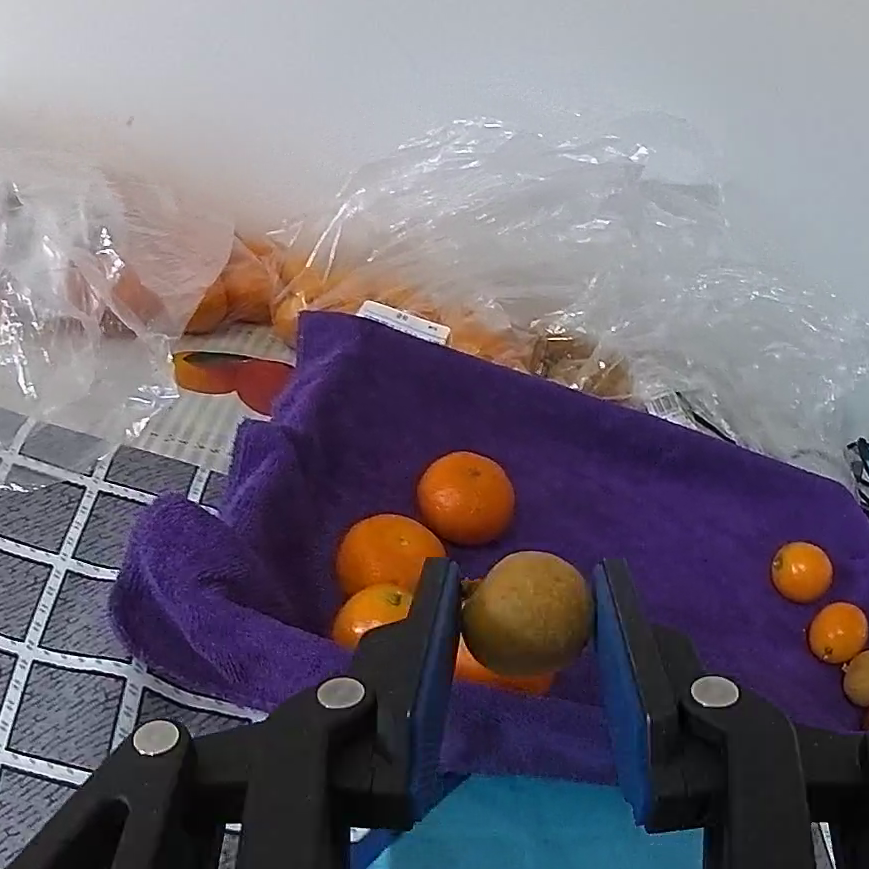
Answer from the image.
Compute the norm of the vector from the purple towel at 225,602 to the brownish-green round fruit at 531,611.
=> around 9.9 cm
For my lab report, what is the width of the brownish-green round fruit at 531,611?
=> around 2.5 cm
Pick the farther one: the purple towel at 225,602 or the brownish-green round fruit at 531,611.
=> the purple towel
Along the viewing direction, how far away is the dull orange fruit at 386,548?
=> around 20.3 cm
